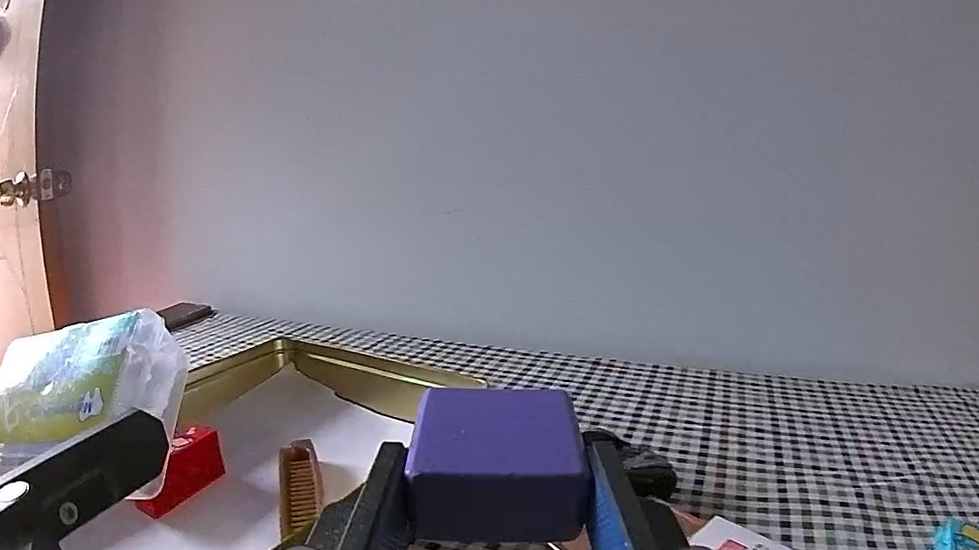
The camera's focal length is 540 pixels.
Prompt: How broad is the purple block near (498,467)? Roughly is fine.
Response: Looks like 4 cm.

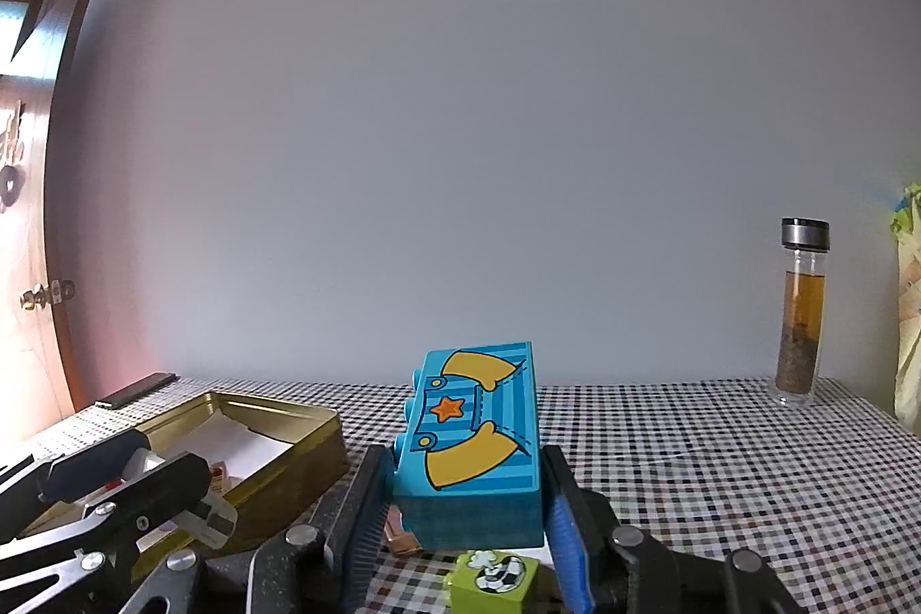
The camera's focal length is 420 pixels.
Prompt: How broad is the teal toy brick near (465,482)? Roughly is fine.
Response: Looks like 4 cm.

